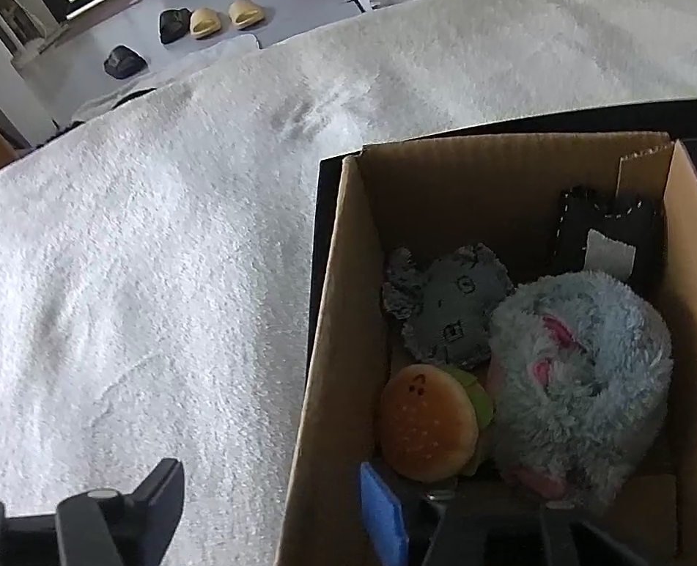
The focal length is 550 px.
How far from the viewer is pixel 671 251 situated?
191 millimetres

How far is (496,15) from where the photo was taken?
1.446ft

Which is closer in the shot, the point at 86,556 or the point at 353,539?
the point at 86,556

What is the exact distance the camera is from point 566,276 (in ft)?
0.64

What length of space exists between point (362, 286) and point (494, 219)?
0.07m

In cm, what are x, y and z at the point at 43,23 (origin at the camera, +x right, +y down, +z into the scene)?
(-150.5, -139.9, 227.1)

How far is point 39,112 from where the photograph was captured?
141.0 cm

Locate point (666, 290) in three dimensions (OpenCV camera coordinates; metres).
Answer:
(0.131, 0.000, 0.197)

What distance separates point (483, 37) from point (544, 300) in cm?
31.9

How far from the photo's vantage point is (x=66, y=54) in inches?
79.19

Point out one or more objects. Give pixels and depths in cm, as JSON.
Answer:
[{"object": "white blanket", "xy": [24, 307], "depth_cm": 37.6}, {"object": "fluffy blue plush", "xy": [580, 380], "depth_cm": 16.9}, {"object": "cardboard box", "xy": [332, 322], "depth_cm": 17.1}, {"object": "black pouch", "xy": [602, 234], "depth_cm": 20.6}, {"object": "burger plush", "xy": [431, 424], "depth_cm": 18.8}, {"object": "grey plush", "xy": [449, 303], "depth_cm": 23.2}]

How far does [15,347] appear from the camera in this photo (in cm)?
35.1

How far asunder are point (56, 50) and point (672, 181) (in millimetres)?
2640

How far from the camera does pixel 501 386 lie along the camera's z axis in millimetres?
177

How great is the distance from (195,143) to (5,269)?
207 mm

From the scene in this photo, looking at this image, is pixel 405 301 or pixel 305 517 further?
pixel 405 301

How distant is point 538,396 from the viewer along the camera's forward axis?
0.543ft

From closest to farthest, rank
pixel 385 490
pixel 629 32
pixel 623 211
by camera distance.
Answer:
1. pixel 385 490
2. pixel 623 211
3. pixel 629 32
